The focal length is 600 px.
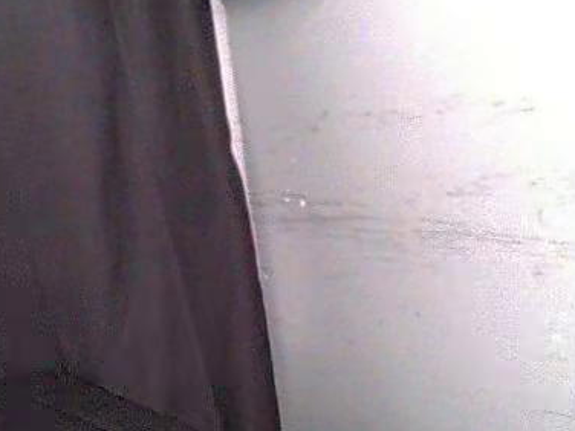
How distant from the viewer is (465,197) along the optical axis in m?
0.694

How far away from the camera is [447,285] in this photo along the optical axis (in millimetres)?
729

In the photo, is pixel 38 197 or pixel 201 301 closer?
pixel 38 197

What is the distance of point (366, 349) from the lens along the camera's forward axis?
2.708 ft

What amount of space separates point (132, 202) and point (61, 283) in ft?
0.499

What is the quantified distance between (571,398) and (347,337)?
285 millimetres

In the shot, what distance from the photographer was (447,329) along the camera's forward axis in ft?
2.431

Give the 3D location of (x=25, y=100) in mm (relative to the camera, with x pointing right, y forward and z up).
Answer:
(-340, 762, 150)

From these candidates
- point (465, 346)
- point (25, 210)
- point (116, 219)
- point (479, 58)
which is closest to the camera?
point (479, 58)

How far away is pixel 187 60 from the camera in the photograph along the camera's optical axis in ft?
2.749

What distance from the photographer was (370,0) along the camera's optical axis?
717 millimetres

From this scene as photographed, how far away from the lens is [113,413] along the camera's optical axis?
65.5 cm

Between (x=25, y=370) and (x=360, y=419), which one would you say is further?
(x=360, y=419)

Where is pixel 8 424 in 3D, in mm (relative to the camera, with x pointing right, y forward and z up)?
(-326, 658, -244)

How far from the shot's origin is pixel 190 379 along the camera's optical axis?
913 millimetres

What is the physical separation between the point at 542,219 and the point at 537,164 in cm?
5.7

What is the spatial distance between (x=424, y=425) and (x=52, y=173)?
0.598 m

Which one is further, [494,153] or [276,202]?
[276,202]

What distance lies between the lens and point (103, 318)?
2.794ft

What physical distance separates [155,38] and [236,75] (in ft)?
0.404

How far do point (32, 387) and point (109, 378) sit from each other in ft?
0.444

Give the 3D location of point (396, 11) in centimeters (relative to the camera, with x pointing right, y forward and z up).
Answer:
(11.9, 70.0, 22.5)

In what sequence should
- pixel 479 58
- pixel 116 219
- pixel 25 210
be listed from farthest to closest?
pixel 116 219
pixel 25 210
pixel 479 58
